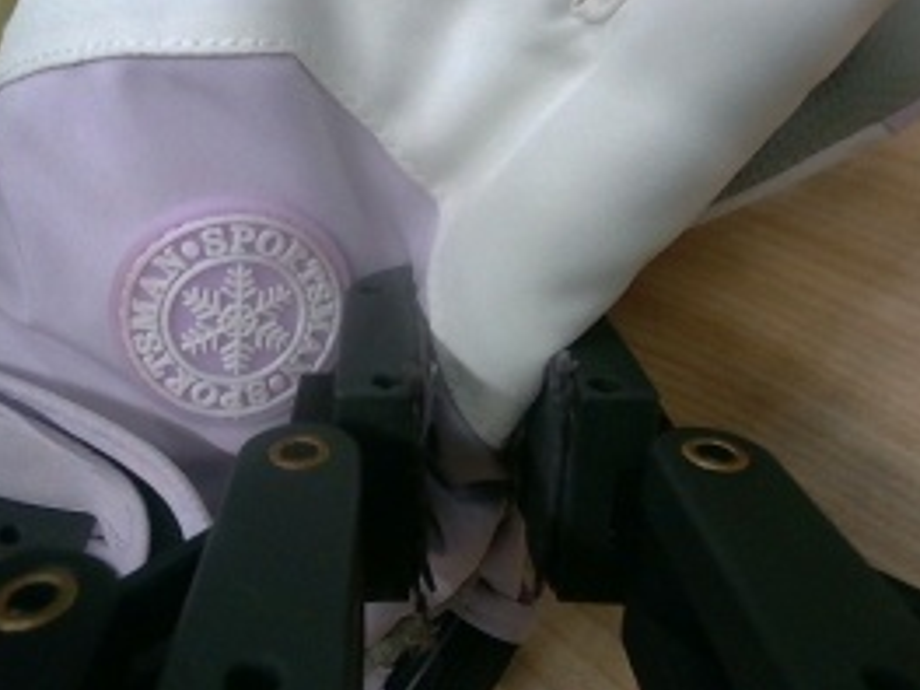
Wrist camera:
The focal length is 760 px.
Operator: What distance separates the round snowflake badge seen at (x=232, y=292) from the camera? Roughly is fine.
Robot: About 3 in
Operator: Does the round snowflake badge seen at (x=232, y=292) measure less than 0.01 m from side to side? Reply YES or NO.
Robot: NO
